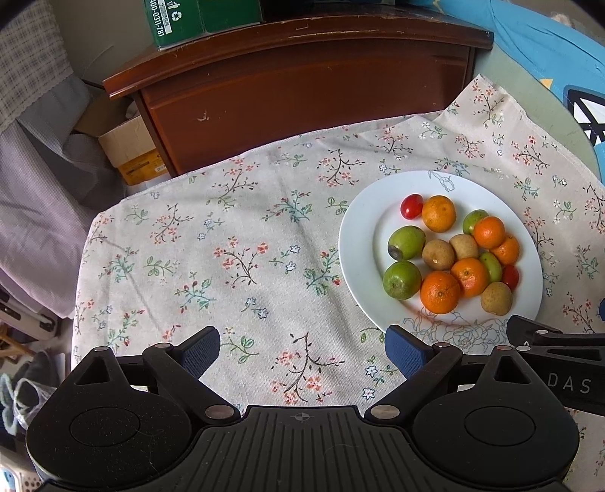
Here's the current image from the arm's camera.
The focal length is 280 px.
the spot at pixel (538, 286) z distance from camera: 193 mm
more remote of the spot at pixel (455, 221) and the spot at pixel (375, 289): the spot at pixel (455, 221)
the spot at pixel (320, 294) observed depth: 230 mm
